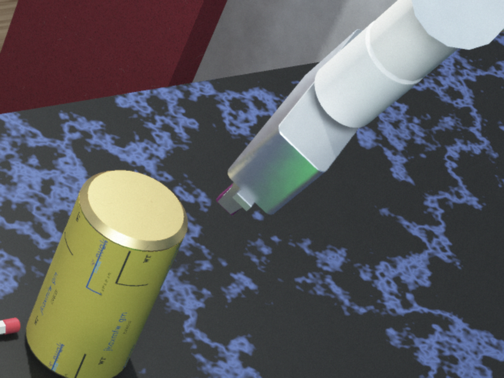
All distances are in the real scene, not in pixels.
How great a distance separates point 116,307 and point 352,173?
1.124ft

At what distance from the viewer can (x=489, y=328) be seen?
134.0 cm

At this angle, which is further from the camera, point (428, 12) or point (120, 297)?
point (120, 297)

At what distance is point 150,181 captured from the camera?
113.3 cm

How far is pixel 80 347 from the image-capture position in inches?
44.96

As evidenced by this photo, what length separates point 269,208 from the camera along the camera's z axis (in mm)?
1087

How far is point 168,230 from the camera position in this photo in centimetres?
110.7

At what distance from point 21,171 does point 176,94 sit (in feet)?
0.55

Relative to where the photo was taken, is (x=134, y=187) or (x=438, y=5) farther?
(x=134, y=187)

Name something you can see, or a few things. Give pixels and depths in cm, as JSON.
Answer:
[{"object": "can", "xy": [105, 275], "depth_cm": 110.5}]

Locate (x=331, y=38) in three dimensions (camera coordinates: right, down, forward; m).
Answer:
(0.103, -0.196, 2.510)

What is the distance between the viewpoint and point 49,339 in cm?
114.9

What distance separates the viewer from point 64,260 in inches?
44.13

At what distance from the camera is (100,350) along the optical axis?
1.14 metres

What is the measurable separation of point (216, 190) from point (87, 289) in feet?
0.81

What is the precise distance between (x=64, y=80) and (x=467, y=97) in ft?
3.05

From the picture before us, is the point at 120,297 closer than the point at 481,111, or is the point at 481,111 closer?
the point at 120,297

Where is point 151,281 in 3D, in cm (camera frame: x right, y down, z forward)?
(-5.8, 5.4, 111.7)
